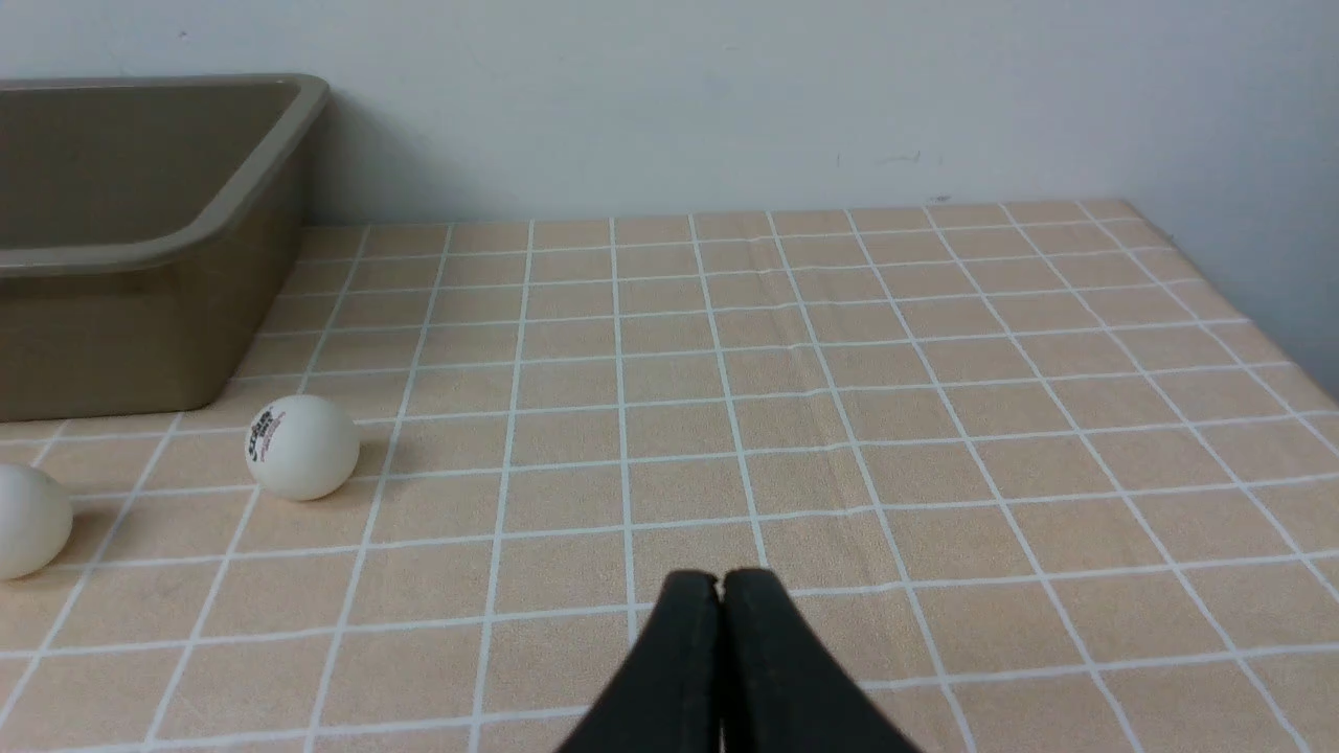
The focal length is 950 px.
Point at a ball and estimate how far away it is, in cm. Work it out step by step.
Location: (304, 432)
Endpoints: (302, 394), (302, 499)
Size in pixels = 499 - 394 = 105 px
Actual size ≈ 3.9 cm
Depth = focal length * actual size / size in pixels = 950 * 3.9 / 105 = 35.3 cm
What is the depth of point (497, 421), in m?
0.411
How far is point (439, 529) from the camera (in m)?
0.355
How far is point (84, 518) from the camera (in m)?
0.364
